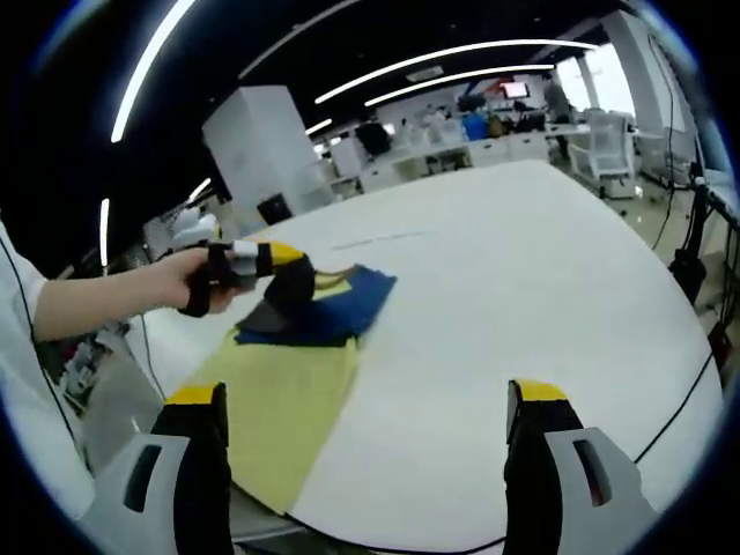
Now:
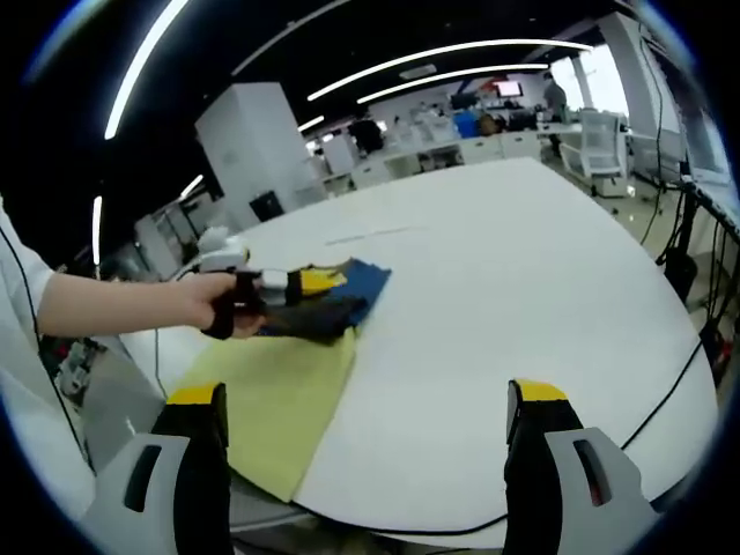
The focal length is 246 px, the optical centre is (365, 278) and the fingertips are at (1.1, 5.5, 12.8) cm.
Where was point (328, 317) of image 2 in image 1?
[331, 325]
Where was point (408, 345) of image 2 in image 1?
[413, 356]
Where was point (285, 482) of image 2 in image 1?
[282, 493]
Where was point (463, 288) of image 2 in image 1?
[470, 296]
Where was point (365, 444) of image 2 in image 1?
[366, 458]
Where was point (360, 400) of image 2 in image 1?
[361, 413]
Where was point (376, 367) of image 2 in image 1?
[379, 376]
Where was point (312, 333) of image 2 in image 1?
[314, 342]
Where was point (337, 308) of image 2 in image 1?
[339, 315]
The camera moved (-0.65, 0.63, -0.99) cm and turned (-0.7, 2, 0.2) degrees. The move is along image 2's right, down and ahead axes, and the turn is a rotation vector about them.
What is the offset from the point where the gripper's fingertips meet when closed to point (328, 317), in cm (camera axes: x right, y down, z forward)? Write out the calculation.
In image 1: (331, 325)
Lens distortion: small
Without the rotation = (331, 325) rotated by (0.7, -2, -0.2) degrees = (322, 322)
Disparity in x = 322 - 328 = -6 px, too small to triangulate
Estimated depth ≈ 36.9 cm
Right of the camera = (x - centre x) × depth / focal length = (328 - 365) × 36.9 / 246 = -5.5 cm
Down from the camera = (y - centre y) × depth / focal length = (317 - 278) × 36.9 / 246 = 5.8 cm
From the fingertips = (right, down, depth) - fingertips = (-5.5, 5.8, 36.9) - (1.1, 5.5, 12.8) = (-6.6, 0.3, 24.1) cm
Is that point where the fingertips would close? no
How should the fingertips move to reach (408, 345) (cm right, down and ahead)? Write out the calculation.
In image 1: (413, 356)
Lens distortion: small
Without the rotation = (413, 356) rotated by (0.7, -2, -0.2) degrees = (404, 352)
Disparity in y = 352 - 345 = 7 px, too small to triangulate
Estimated depth ≈ 28.6 cm
Right of the camera ≈ 5.2 cm
Down from the camera ≈ 8.0 cm
From the fingertips = (right, down, depth) - fingertips = (5.2, 8.0, 28.6) - (1.1, 5.5, 12.8) = (4.1, 2.5, 15.8) cm
Is that point where the fingertips would close? no
